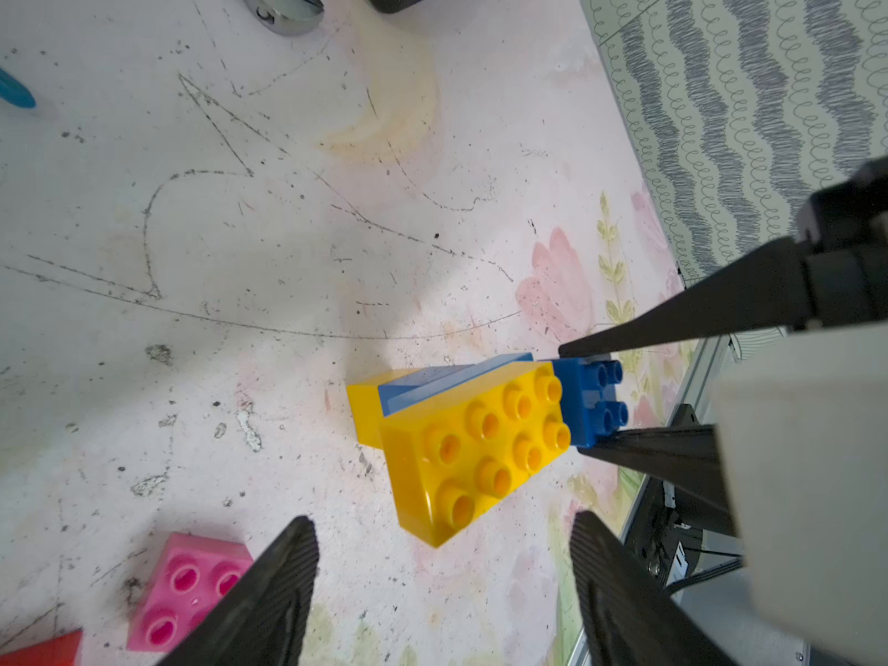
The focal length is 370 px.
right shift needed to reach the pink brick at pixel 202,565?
No
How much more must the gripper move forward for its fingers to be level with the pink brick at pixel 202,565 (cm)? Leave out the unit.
2.8
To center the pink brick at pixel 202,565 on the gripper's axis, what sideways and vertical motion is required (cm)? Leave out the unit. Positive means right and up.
[-9.5, -5.7]
